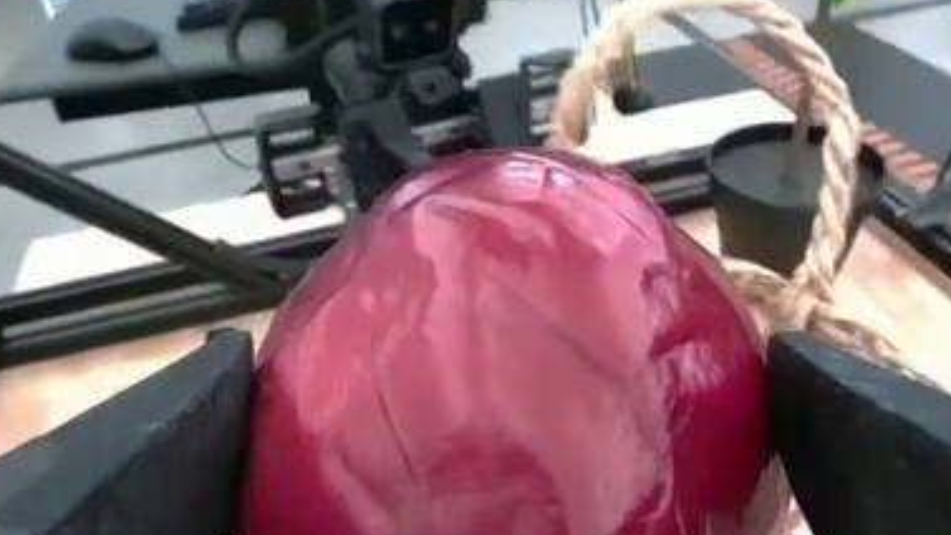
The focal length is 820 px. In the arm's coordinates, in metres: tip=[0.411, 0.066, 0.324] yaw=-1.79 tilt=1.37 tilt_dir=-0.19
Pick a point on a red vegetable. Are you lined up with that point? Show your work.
Red vegetable: at (503, 392)
Going straight down, the gripper lands at: (528, 361)
Error right in the image ≈ -0.003 m
Error up in the image ≈ -0.022 m
Image right, in the arm's axes = (cos(yaw), sin(yaw)) = (cos(-1.79), sin(-1.79)) = (-0.217, -0.976)
Image up, in the arm's axes = (-sin(yaw), cos(yaw)) = (0.976, -0.217)
Move = error right × image right + error up × image up = -0.003 × (-0.217, -0.976) + (-0.022) × (0.976, -0.217) = (-0.021, 0.008) m
Goal = tip + move = (0.411, 0.066) + (-0.021, 0.008) = (0.390, 0.074) m
Distance to move = √((-0.021)² + 0.008²) = 0.022 m
Lined up (within 0.02 m)? 0.022 ≥ 0.02, so no
